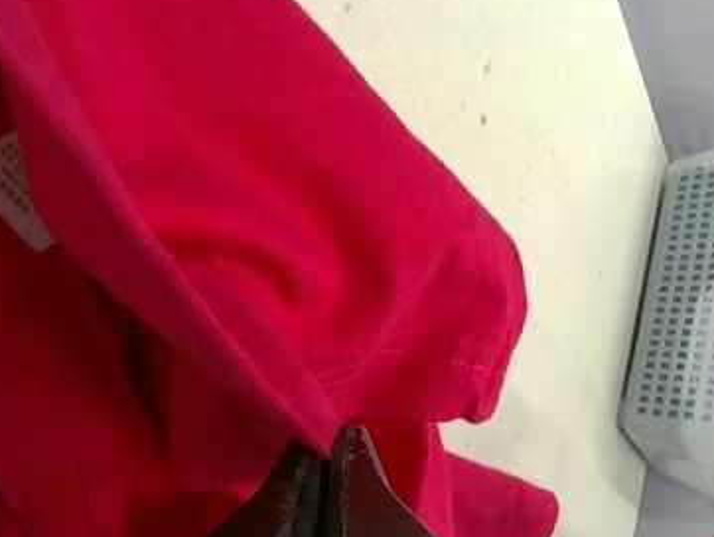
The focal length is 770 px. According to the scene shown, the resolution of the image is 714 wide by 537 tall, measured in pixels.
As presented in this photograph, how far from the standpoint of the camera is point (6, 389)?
0.157 m

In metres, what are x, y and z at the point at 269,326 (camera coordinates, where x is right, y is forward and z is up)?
(-0.018, 0.162, -0.012)

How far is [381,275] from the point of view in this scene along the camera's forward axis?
0.181 meters

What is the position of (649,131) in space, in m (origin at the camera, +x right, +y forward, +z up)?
(0.267, 0.700, 0.125)

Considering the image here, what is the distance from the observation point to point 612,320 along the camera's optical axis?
635 mm

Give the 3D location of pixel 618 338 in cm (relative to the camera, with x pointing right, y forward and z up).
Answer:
(22.6, 65.6, -6.1)

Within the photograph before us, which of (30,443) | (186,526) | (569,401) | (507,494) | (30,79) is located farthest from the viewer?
(569,401)

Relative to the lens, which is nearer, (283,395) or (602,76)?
(283,395)

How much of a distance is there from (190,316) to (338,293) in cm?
4.6

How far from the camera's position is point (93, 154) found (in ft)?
0.465

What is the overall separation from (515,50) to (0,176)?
0.336 m

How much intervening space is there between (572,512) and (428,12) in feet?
1.329

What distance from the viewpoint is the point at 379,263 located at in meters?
0.180

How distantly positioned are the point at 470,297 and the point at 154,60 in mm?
94

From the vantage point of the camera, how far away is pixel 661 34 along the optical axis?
25.33 inches

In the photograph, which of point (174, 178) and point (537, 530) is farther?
point (537, 530)

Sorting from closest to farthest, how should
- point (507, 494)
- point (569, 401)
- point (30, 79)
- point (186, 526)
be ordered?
point (30, 79)
point (186, 526)
point (507, 494)
point (569, 401)

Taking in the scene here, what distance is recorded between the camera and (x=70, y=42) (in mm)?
153

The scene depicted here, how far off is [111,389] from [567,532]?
0.483 meters

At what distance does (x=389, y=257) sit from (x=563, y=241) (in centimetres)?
36.8

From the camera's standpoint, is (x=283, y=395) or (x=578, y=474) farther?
(x=578, y=474)

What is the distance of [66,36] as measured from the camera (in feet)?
0.499

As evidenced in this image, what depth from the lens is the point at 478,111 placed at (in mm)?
401
